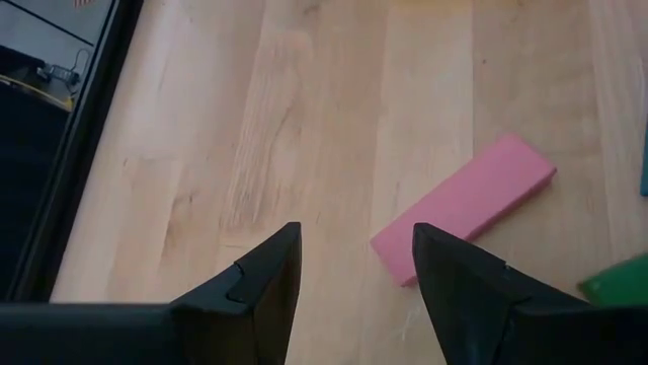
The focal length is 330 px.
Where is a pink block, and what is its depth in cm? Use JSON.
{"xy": [507, 173], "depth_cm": 13.0}
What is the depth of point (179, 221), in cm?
21.5
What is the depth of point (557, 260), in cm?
12.5
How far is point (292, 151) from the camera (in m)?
0.19
